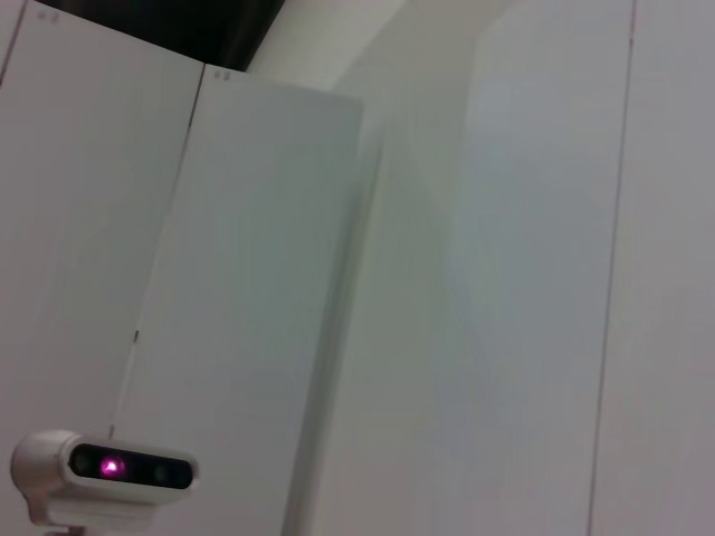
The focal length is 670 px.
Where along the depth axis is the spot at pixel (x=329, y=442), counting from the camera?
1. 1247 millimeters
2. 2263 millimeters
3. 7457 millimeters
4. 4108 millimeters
1
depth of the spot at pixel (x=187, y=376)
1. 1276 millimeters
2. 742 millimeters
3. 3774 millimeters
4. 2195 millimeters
1
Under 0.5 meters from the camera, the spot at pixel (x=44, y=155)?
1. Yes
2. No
2
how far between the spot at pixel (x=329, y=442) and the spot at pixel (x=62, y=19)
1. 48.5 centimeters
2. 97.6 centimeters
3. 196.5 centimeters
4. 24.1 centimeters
2
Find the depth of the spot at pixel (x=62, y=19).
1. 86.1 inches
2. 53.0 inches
2
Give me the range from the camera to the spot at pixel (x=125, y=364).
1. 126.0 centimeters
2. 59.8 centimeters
1
